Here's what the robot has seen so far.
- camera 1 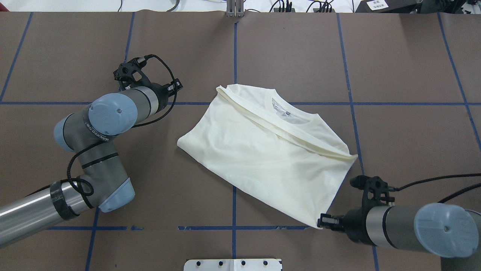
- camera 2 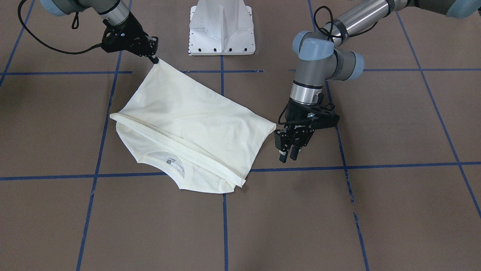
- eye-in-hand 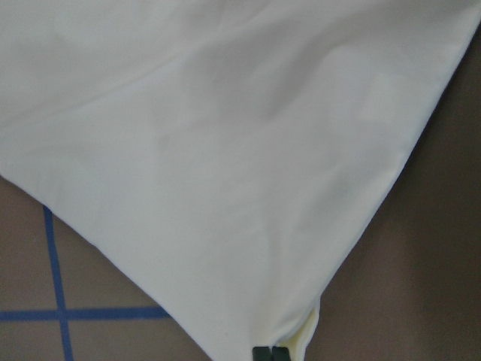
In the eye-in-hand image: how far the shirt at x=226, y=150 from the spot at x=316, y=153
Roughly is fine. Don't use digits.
six centimetres
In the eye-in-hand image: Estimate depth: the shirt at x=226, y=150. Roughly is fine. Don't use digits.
twenty-five centimetres
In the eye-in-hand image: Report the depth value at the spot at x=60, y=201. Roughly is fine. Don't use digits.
thirty centimetres
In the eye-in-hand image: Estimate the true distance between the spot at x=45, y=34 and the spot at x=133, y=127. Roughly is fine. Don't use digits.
thirteen centimetres
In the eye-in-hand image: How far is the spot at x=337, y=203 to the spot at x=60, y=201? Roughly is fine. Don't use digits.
twenty-three centimetres
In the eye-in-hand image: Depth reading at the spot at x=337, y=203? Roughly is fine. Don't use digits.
twenty-one centimetres
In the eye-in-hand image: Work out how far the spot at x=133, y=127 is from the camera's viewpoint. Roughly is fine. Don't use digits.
twenty-seven centimetres
